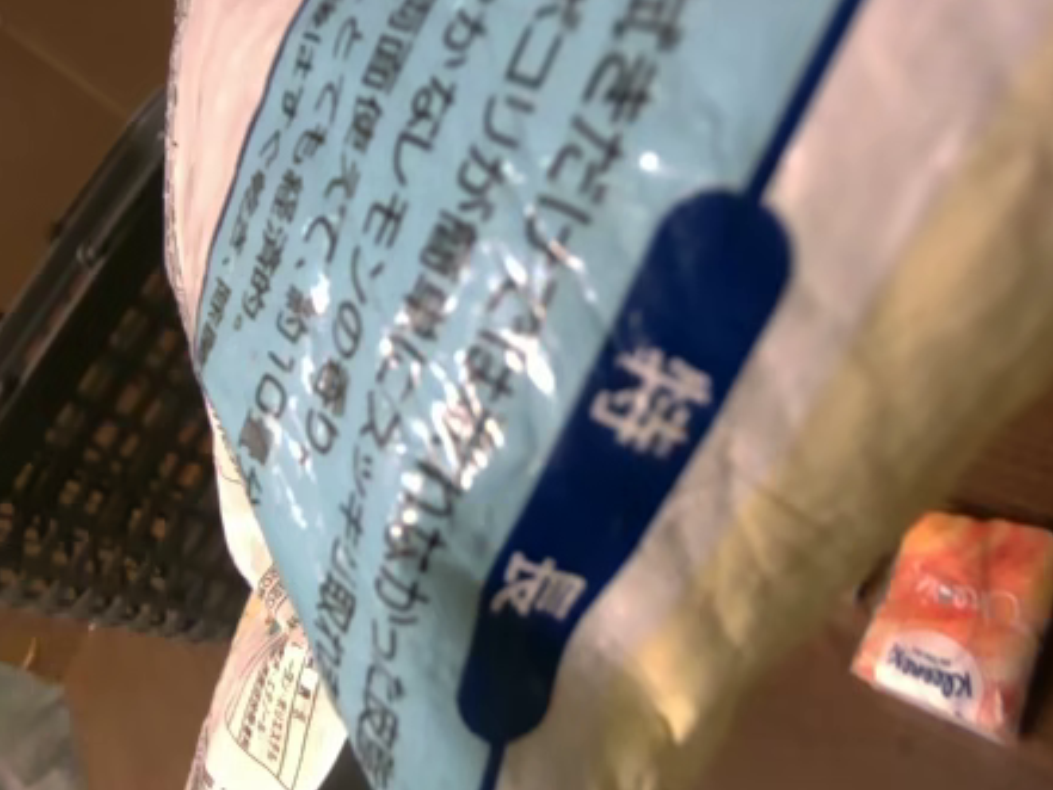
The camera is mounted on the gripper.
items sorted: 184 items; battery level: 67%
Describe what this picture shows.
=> A close-up of a shiny plastic package with Japanese text on a light blue panel, with a dark basket and a small orange Kleenex pack on a brown surface behind it.
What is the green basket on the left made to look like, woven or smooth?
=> The basket on the left is black, not green, and it has a woven look.
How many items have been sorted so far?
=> 184 items
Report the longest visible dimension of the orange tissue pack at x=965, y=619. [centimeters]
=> 7.5
